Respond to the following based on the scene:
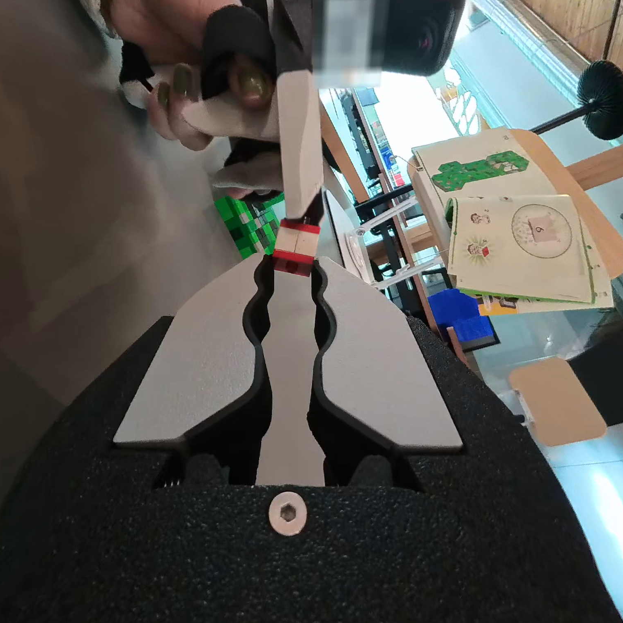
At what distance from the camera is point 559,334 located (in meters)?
3.662

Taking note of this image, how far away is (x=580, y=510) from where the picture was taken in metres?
3.066

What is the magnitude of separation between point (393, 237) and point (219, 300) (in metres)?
2.302

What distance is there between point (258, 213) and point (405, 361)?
0.220m

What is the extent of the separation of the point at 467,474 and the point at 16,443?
0.402 ft

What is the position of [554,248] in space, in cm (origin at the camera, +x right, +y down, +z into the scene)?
(33.9, -9.3, 48.3)

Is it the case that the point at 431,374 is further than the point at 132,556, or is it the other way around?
the point at 431,374

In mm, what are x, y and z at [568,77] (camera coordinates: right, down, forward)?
(2633, -2427, 3384)

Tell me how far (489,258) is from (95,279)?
0.484 metres

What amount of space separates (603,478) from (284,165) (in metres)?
4.083

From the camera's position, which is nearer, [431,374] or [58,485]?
[58,485]

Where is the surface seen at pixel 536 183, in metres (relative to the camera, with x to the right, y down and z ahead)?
(0.369, -0.215, 0.555)

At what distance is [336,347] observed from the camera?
8.5 cm

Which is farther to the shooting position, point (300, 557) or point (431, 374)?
point (431, 374)

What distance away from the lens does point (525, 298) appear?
469mm

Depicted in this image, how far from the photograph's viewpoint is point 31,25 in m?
0.138

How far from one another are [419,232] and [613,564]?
2996 mm

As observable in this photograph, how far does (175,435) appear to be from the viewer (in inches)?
2.53

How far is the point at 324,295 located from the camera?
103 millimetres

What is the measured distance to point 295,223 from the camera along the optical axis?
0.128 metres

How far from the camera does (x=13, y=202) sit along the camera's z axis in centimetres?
11.3
